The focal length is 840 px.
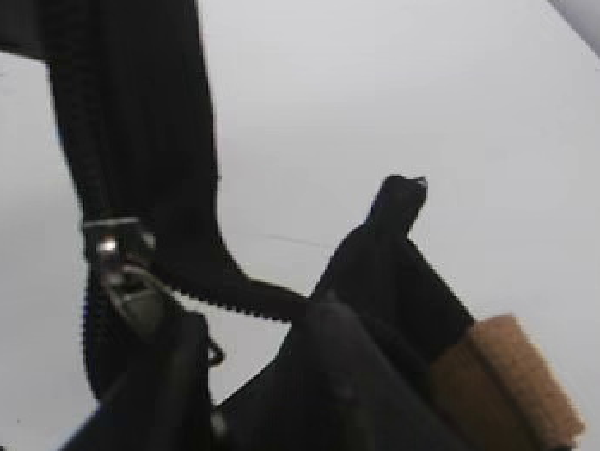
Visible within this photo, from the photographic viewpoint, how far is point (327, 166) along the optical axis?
0.42 metres

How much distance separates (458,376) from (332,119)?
10.93 inches

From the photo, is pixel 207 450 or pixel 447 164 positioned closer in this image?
pixel 207 450

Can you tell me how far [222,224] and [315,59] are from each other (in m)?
0.12

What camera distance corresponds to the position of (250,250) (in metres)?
0.39

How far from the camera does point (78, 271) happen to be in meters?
0.37

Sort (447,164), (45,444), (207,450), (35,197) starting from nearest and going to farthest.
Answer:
(207,450)
(45,444)
(35,197)
(447,164)

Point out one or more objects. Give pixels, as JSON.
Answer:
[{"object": "zipper", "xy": [122, 252]}]

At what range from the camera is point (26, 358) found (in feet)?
1.12

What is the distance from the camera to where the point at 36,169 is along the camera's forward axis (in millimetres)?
386

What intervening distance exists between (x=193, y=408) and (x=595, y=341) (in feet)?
1.10

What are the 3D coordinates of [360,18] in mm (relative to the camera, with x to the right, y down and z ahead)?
(34, -118, 477)

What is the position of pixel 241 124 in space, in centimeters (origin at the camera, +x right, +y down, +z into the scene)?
(-2.9, -5.1, 42.2)

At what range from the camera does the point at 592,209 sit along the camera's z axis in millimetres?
437

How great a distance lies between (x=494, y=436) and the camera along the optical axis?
0.17 meters

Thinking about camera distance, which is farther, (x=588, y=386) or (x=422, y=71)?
(x=422, y=71)

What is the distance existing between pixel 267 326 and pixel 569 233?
0.541 ft

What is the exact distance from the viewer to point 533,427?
0.16 metres
